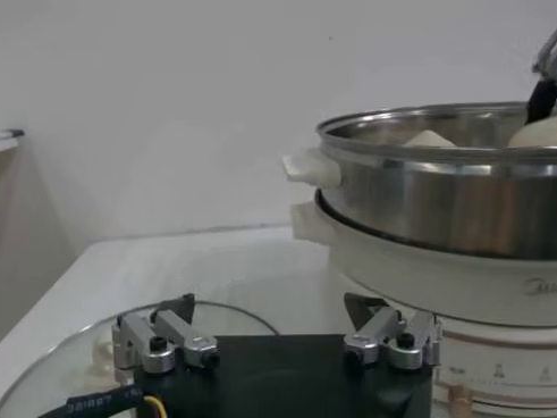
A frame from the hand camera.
1. What is the true 3D distance from pixel (283,99) to pixel (521,52)?
1: 10.6 inches 2: 7.1 inches 3: 15.9 inches 4: 4.7 inches
3
2. Does pixel (287,184) appear closer to the camera than pixel (483,357) in this picture?
1: Yes 2: No
2
3. Estimate how far from the lens pixel (481,219) is.
1: 20.8 inches 2: 9.8 inches
2
4. Quick one: depth of pixel (283,99)?
1: 25.3 inches 2: 55.3 inches 3: 11.6 inches
1
5. What is the direct line distance between pixel (149,108) and pixel (483,357)?
1: 35.1 inches 2: 22.8 inches 3: 53.9 inches 4: 14.9 inches
2
6. Are the camera and pixel (149,108) separated by more than 20 inches?
1: No 2: Yes
2
7. how far is it pixel (419,35) to pixel (287,184)
1: 12.8 inches 2: 8.7 inches 3: 6.0 inches 4: 18.8 inches
1
8. Guess how far pixel (521,52) is from the lens.
1: 25.6 inches 2: 17.2 inches
1
